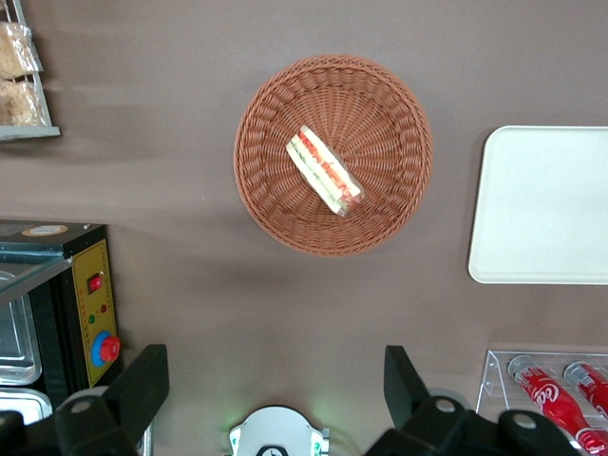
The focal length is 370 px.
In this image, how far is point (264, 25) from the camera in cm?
54.3

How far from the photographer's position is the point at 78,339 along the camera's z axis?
56.2cm

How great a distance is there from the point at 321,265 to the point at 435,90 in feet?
1.10

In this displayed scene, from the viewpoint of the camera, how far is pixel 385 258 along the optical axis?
2.110 ft

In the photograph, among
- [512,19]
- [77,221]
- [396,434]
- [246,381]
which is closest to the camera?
[396,434]

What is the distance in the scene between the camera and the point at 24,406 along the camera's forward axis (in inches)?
23.41

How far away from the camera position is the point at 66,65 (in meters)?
0.56

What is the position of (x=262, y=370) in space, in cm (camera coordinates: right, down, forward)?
(-8.5, 26.5, 71.2)

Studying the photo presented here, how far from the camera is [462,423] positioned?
0.10 meters

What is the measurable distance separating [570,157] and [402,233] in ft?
0.95

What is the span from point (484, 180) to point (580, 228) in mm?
190

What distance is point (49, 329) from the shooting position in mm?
544

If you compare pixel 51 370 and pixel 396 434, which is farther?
pixel 51 370

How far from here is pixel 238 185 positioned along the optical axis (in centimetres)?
55.9

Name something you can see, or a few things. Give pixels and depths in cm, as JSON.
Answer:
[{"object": "shallow basket", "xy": [271, 108], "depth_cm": 55.2}, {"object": "tray", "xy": [545, 204], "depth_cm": 60.9}, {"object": "sandwich", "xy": [326, 172], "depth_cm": 50.8}]

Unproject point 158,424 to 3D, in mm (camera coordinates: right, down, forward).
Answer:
(-306, 394, 755)

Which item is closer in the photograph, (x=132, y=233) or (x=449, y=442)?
(x=449, y=442)

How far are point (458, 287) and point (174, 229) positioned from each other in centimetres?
51.0
